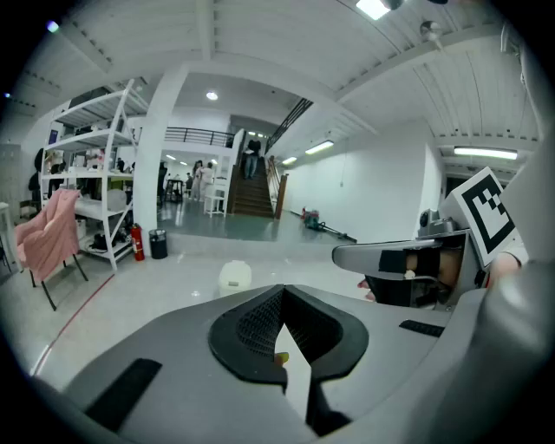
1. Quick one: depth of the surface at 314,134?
Maybe 317.6 centimetres.
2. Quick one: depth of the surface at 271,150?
Maybe 528.8 centimetres.
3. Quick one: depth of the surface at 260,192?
Maybe 434.6 centimetres.
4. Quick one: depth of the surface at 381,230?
Maybe 202.1 centimetres.
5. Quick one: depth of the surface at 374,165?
Maybe 219.1 centimetres.
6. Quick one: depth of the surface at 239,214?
Maybe 332.0 centimetres.
